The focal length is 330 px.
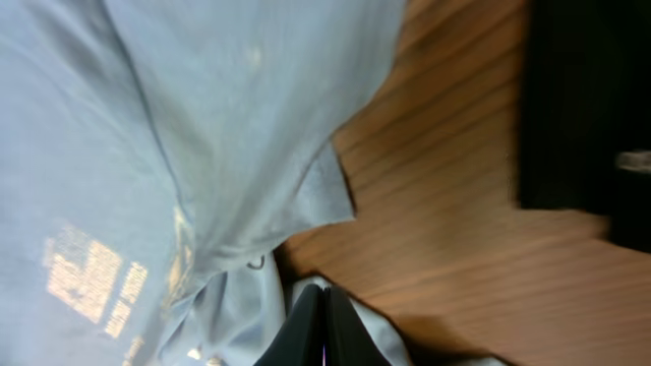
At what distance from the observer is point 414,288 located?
0.189 m

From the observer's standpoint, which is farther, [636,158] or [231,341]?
[231,341]

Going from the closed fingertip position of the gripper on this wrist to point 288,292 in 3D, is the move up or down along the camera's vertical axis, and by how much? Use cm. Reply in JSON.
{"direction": "down", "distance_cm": 3.6}

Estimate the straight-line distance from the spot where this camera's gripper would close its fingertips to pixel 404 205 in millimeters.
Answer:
87

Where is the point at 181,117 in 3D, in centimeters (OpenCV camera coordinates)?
(-7.5, -3.4, 17.4)

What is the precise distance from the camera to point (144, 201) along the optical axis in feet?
0.677

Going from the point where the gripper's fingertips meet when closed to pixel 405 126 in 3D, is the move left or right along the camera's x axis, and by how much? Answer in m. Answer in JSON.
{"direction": "right", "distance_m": 0.038}

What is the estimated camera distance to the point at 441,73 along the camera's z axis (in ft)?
0.453

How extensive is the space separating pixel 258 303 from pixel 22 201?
0.183m

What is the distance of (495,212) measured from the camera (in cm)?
15.9

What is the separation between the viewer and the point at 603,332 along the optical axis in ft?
0.573

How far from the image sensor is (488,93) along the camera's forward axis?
13.7 centimetres

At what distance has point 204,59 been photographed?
0.518ft

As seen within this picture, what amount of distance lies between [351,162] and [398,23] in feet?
0.212

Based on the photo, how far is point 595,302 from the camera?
16.8 cm

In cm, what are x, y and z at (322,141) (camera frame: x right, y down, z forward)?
(0.0, -2.0, 16.3)

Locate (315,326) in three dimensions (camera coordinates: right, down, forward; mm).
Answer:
(-1, 31, 70)

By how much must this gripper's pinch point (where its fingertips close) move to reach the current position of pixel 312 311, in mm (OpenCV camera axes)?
(-2, -6, -21)

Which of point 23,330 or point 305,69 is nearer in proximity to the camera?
point 305,69

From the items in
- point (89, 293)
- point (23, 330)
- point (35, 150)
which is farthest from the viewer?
point (23, 330)

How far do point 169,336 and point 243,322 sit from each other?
83 mm

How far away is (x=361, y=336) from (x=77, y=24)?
0.197 metres

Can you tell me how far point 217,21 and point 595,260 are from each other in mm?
212

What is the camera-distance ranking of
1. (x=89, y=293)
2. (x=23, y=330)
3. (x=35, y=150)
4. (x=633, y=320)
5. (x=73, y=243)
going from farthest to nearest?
(x=23, y=330), (x=89, y=293), (x=73, y=243), (x=35, y=150), (x=633, y=320)

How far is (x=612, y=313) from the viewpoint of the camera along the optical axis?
0.168 m

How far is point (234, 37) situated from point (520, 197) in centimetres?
15.2

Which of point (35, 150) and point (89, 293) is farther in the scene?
point (89, 293)
